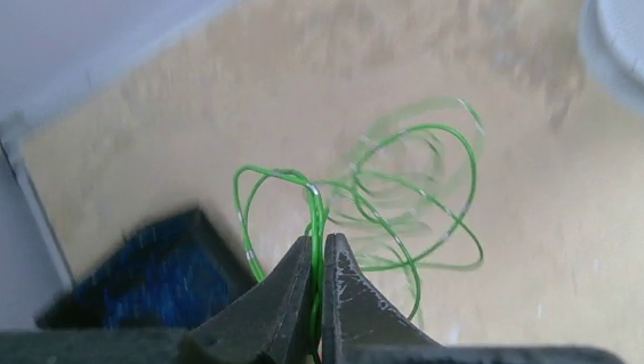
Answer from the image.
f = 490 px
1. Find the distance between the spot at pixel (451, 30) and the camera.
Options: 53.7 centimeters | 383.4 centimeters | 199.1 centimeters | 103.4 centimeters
53.7 centimeters
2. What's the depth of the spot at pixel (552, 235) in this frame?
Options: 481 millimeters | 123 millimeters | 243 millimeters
481 millimeters
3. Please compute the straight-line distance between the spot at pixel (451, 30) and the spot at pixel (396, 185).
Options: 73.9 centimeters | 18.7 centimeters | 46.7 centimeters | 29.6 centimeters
18.7 centimeters
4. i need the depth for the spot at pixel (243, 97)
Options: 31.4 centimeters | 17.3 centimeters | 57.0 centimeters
57.0 centimeters
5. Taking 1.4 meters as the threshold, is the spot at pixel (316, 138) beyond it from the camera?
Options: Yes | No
No
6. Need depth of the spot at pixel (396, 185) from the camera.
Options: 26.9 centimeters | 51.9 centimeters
51.9 centimeters
